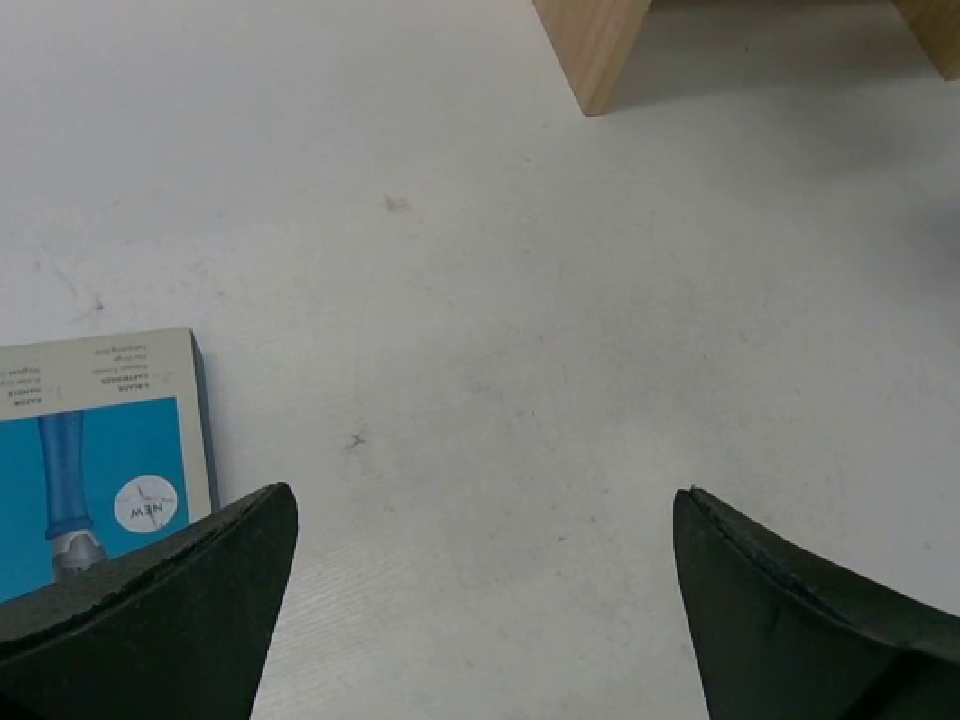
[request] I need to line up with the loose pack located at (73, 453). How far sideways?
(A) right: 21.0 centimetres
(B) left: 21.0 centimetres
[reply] (B)
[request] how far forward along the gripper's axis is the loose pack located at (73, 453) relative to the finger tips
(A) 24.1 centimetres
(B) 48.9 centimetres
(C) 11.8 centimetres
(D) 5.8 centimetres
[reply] (C)
